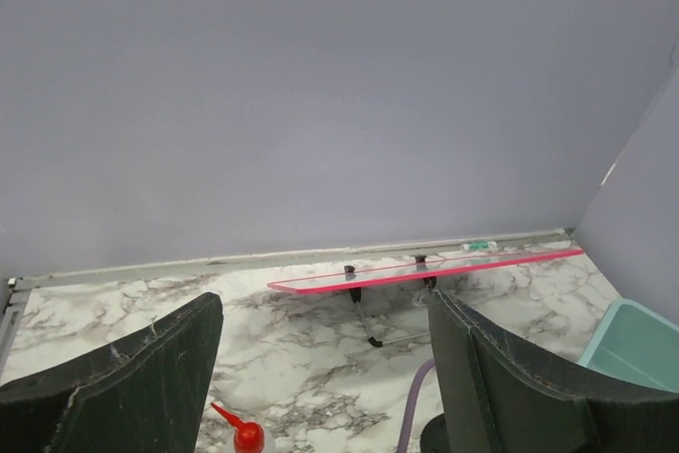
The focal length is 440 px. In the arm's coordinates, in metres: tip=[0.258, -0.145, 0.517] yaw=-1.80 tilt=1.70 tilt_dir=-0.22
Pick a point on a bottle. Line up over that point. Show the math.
Bottle: pixel (251, 448)
Spot straight below the gripper: below the picture
Error right in the picture ~ -0.051 m
Error up in the picture ~ 0.102 m
Picture right, in the arm's axes = (cos(yaw), sin(yaw)) = (cos(-1.80), sin(-1.80)) = (-0.227, -0.974)
Picture up, in the arm's axes = (-sin(yaw), cos(yaw)) = (0.974, -0.227)
Move = error right * picture right + error up * picture up = -0.051 * (-0.227, -0.974) + 0.102 * (0.974, -0.227) = (0.111, 0.027) m
New position = tip + move = (0.258, -0.145) + (0.111, 0.027) = (0.369, -0.118) m
Distance to move = sqrt(0.111**2 + 0.027**2) = 0.114 m
Lined up before the move (within 0.02 m)? 0.114 >= 0.02, so no
